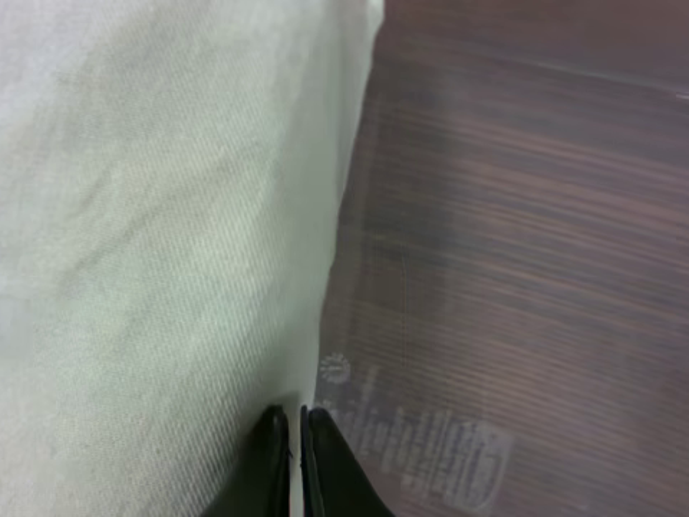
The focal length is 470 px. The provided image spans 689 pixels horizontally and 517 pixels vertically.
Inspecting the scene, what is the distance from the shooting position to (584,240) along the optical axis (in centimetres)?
14.6

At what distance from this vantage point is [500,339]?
0.484ft

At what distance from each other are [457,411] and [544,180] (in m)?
0.076

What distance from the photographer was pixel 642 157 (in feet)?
0.478

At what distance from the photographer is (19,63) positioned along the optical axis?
15.6 centimetres

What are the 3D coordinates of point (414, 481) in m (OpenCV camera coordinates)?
(0.021, 0.070, 0.147)

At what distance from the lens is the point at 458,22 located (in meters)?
0.151

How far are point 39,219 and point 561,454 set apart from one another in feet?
0.609

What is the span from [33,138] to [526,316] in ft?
0.576

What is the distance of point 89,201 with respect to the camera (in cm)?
15.1

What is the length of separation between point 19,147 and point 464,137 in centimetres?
15.3

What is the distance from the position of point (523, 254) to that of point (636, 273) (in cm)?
3.2

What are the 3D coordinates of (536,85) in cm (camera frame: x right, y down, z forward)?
(5.9, -5.4, 14.9)

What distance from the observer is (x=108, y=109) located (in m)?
0.152

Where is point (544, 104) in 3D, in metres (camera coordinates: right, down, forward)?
(0.061, -0.048, 0.148)

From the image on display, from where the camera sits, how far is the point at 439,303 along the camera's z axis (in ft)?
0.489

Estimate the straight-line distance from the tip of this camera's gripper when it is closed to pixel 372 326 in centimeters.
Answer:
6.0

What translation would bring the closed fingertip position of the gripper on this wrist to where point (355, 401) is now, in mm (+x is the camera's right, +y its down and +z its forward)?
(12, 11, 55)

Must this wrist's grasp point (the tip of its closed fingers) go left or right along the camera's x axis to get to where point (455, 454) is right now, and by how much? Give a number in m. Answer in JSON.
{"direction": "right", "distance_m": 0.042}

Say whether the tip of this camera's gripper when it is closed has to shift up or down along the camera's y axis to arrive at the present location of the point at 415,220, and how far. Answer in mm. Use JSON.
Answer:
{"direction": "up", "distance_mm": 47}

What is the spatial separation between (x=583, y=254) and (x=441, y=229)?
0.042 m

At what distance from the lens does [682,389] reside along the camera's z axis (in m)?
0.143
